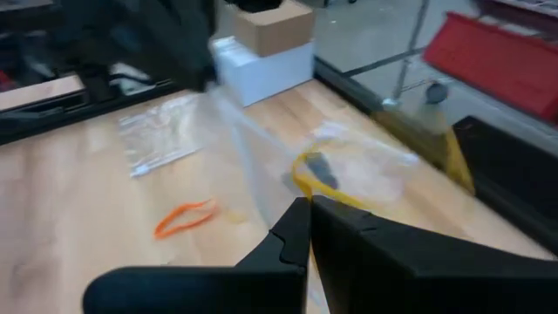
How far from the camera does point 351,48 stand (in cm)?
235.6

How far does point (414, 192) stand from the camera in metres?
0.36

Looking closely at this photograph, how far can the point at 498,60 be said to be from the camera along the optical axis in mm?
1056

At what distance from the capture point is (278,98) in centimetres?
51.3

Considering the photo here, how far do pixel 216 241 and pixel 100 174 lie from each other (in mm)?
207

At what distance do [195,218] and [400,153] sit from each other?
29.3cm

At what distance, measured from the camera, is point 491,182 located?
0.35 metres

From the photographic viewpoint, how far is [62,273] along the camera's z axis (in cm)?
29.2

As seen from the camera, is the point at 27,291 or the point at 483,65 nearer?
the point at 27,291

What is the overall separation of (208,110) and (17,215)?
0.956ft

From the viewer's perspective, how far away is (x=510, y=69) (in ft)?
3.37

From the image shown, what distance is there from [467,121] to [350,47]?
1.89 metres

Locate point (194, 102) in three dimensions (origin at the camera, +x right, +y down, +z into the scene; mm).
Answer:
(-155, -102, 511)

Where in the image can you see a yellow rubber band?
(316, 181)

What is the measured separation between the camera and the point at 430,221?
0.33 m

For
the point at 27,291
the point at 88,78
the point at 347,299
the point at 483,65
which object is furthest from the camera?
the point at 483,65

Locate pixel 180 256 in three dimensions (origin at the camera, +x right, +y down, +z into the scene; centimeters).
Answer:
(-10.8, 10.5, 30.3)

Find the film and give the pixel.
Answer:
(261, 166)

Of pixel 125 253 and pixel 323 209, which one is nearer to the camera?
pixel 323 209
